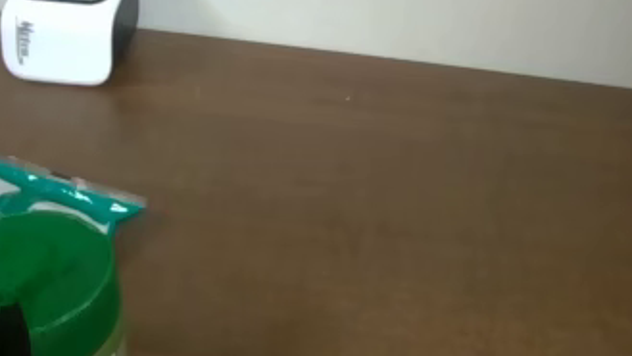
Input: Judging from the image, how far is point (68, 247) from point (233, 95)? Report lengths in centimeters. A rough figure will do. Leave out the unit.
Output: 31
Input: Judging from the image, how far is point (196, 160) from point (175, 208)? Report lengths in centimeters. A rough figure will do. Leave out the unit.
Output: 6
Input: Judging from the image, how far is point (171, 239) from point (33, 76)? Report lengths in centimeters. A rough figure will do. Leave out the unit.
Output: 23
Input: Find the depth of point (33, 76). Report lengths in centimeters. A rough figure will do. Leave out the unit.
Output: 51
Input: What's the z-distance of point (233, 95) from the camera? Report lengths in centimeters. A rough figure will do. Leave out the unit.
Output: 53
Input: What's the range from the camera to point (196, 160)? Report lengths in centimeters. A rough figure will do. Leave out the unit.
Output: 44
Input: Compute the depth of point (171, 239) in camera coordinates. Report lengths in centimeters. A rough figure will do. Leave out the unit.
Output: 37
